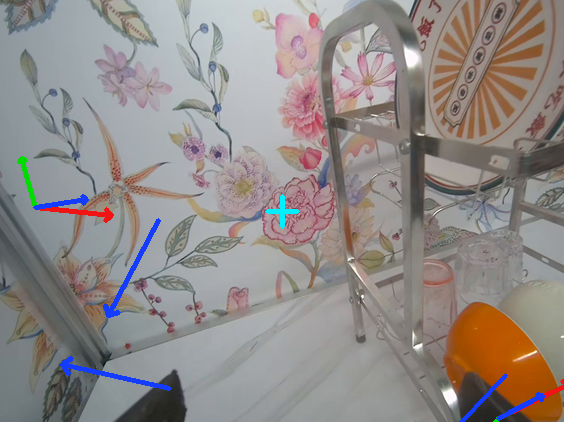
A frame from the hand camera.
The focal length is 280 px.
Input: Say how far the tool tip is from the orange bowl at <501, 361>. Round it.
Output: 0.24 m
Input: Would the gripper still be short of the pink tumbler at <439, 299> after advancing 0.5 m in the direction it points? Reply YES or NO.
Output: NO
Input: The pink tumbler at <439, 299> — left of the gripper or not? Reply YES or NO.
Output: NO
